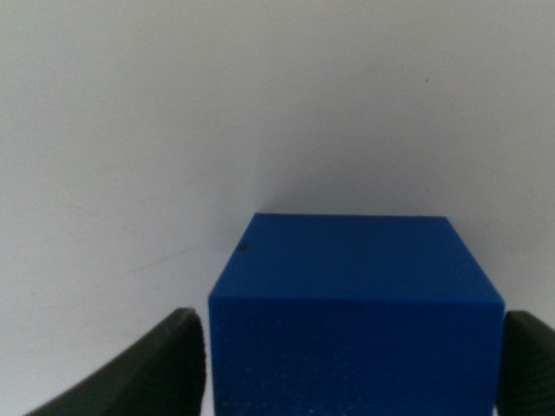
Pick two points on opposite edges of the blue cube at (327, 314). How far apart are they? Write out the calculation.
Real size ≈ 5.4 cm
Opposite edges: (211, 314), (503, 314)
Size in pixels = 503 − 211 = 292 px
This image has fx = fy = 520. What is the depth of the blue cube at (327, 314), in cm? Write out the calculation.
Depth = focal length × real size / size in pixels = 520 × 5.4 / 292 = 9.6 cm
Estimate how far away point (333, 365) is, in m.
0.097
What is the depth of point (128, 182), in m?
0.153
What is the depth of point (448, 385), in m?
0.098
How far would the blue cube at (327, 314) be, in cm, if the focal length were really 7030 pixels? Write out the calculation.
Depth = focal length × real size / size in pixels = 7030 × 5.4 / 292 = 130.0 cm
